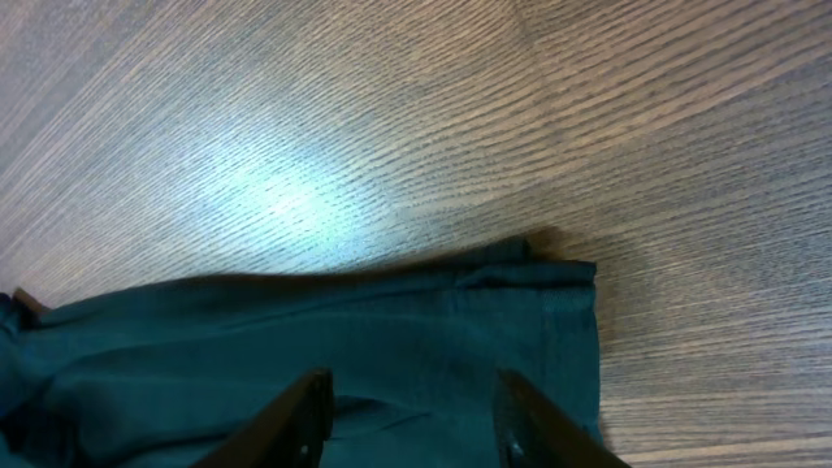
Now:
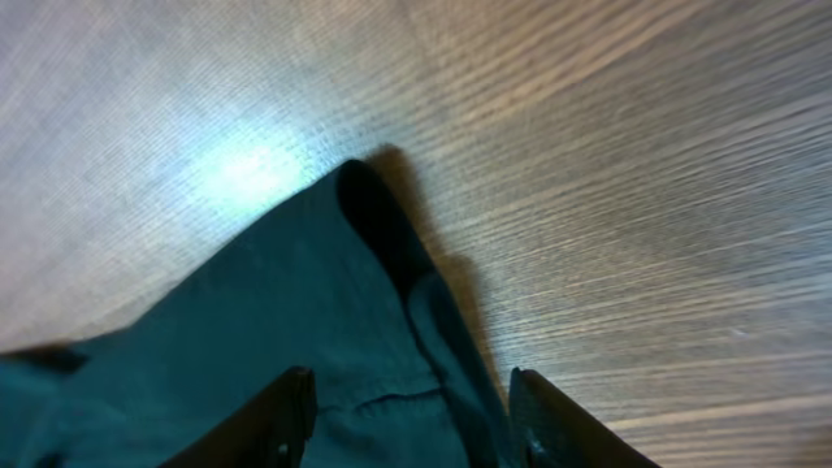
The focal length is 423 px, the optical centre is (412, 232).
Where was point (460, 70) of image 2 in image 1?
[579, 97]
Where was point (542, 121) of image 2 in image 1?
[658, 148]
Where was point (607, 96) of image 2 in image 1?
[727, 128]
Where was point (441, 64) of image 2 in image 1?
[560, 89]
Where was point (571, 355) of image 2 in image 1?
[665, 377]
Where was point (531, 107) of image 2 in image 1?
[648, 134]
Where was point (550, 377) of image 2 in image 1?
[640, 398]
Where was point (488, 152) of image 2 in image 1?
[599, 175]
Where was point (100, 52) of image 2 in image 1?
[203, 60]
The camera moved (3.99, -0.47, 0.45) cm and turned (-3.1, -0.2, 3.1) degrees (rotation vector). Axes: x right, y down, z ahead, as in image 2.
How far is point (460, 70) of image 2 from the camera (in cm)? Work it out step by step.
In image 1: (579, 97)
Lens distortion: small
Corrected for the turn = (579, 97) rotated by (3.1, 0.2, -3.1) degrees = (576, 62)
Shift in x = 576 - 460 = 116 px
Pixels from centre = 576 - 412 = 164 px
Depth = (focal length * move right - pixels from centre * move ahead) / shift = (423 * 3.99 - 164 * 0.45) / 116 = (1687.77 - 73.8) / 116 = 1613.97 / 116 = 13.9 cm
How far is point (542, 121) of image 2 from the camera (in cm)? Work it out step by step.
In image 1: (658, 148)
Lens distortion: small
Corrected for the turn = (658, 148) rotated by (3.1, 0.2, -3.1) degrees = (658, 110)
Shift in x = 658 - 542 = 116 px
Pixels from centre = 658 - 412 = 246 px
Depth = (focal length * move right - pixels from centre * move ahead) / shift = (423 * 3.99 - 246 * 0.45) / 116 = (1687.77 - 110.7) / 116 = 1577.07 / 116 = 13.6 cm
